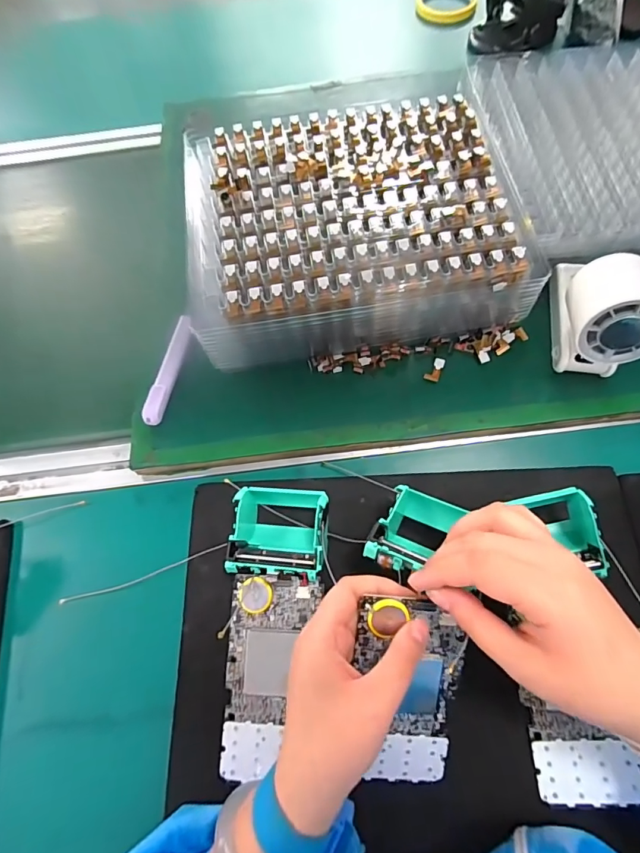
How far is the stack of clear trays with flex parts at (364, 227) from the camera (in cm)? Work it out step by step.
Edge pixels: (189, 316), (544, 262)
Real size ≈ 33.4 cm
Size in the image = √((544 − 189)² + (316 − 262)²) = 359 px
Focal length ≈ 430 px
Distance from the camera = focal length × real size ÷ size in the image = 430 × 33.4 ÷ 359 = 40.0 cm
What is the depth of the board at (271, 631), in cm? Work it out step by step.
Edge pixels: (280, 487), (259, 773)
Real size ≈ 20.8 cm
Size in the image = √((280 − 259)² + (773 − 487)²) = 287 px
Distance from the camera = focal length × real size ÷ size in the image = 430 × 20.8 ÷ 287 = 31.2 cm
